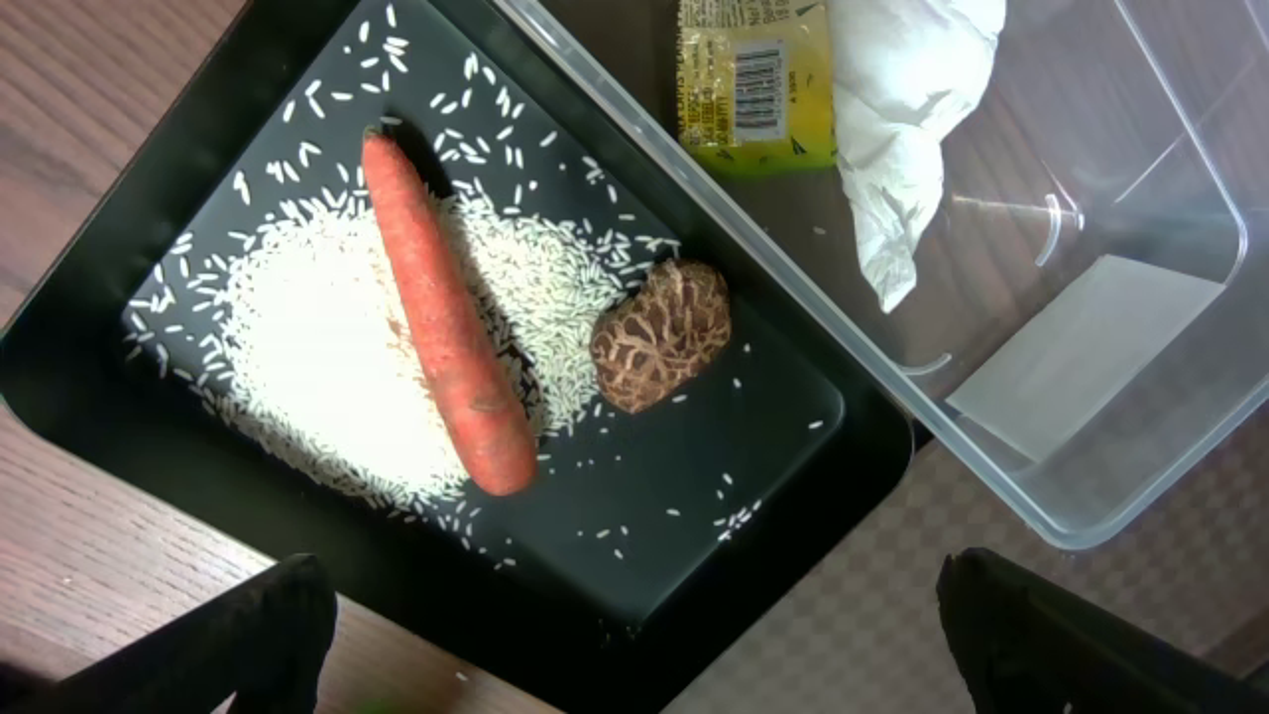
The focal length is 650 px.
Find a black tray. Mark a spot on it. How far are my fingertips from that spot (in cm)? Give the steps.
Where the fingertips would meet: pixel (632, 586), depth ~ 9.5 cm
Black tray: pixel (597, 627), depth ~ 30.9 cm
Forward = object depth - fingertip depth = 30.9 - 9.5 = 21.4 cm
Right of the fingertips ~ -1.9 cm
Down from the fingertips ~ 9.6 cm
Total distance = sqrt(forward**2 + right**2 + down**2) = sqrt(21.4**2 + (-1.9)**2 + 9.6**2) = 23.5 cm
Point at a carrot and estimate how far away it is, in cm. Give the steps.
Pixel: (478, 405)
Edge pixels: (363, 142), (516, 491)
Span in pixels = sqrt((516 - 363)**2 + (491 - 142)**2) = 381 px
Physical span ~ 13.2 cm
Distance = focal length * physical span / span in pixels = 650 * 13.2 / 381 = 22.5 cm
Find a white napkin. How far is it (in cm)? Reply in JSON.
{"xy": [915, 46], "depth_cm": 21.7}
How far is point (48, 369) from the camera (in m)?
0.20
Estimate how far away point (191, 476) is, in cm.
22.1
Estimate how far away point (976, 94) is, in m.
0.23
